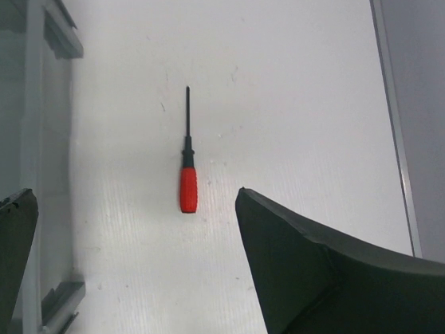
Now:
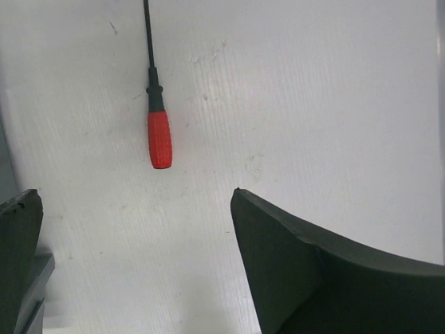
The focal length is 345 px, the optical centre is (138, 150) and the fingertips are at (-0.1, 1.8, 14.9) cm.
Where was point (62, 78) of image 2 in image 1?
[120, 137]
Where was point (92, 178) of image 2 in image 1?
[131, 217]
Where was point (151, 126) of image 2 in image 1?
[183, 179]
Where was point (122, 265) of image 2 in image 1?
[143, 300]
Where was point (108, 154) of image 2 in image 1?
[146, 199]
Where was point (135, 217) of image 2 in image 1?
[161, 255]
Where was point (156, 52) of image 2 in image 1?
[192, 126]
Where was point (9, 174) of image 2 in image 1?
[66, 203]
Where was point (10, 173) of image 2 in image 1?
[67, 202]
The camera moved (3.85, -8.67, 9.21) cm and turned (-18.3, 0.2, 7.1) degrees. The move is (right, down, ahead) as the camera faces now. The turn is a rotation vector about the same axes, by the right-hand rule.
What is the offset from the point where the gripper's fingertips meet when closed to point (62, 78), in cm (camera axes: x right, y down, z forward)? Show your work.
Match in image 1: (120, 137)
Lens distortion: small
Corrected for the turn = (120, 137) rotated by (18.3, -0.2, -7.1) degrees = (109, 24)
Parallax in y = 24 − 78 = -54 px
Pixels from centre = 24 − 150 = -126 px
Depth = (focal length × move down − pixels from centre × move ahead) / parallax = (345 × (-8.67) − (-126) × 9.21) / (-54) = (-2991.15 − (-1160.46)) / (-54) = -1830.69 / (-54) = 33.9 cm
Right of the camera = (x − centre x) × depth / focal length = (62 − 138) × 33.9 / 345 = -7.5 cm
Down from the camera = (y − centre y) × depth / focal length = (78 − 150) × 33.9 / 345 = -7.1 cm
Offset = (right, down, depth) − fingertips = (-7.5, -7.1, 33.9) − (-0.1, 1.8, 14.9) = (-7.4, -8.9, 19.0) cm
Between the fingers? no
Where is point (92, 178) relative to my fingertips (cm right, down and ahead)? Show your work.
Match in image 1: (131, 217)
Lens distortion: small
Corrected for the turn = (131, 217) rotated by (18.3, -0.2, -7.1) degrees = (131, 106)
Parallax in y = 106 − 178 = -72 px
Pixels from centre = 106 − 150 = -44 px
Depth = (focal length × move down − pixels from centre × move ahead) / parallax = (345 × (-8.67) − (-44) × 9.21) / (-72) = (-2991.15 − (-405.24)) / (-72) = -2585.91 / (-72) = 35.9 cm
Right of the camera = (x − centre x) × depth / focal length = (92 − 138) × 35.9 / 345 = -4.8 cm
Down from the camera = (y − centre y) × depth / focal length = (178 − 150) × 35.9 / 345 = 2.9 cm
Offset = (right, down, depth) − fingertips = (-4.8, 2.9, 35.9) − (-0.1, 1.8, 14.9) = (-4.7, 1.1, 21.0) cm
Between the fingers? no
